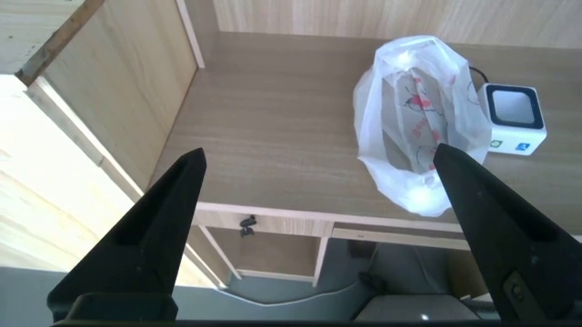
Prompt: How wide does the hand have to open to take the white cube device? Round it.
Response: Measured across, the white cube device comes to 0.09 m.

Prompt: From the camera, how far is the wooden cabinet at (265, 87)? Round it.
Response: Seen from the camera, the wooden cabinet at (265, 87) lies at a depth of 0.64 m.

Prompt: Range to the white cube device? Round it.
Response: The range from the camera to the white cube device is 0.52 m.

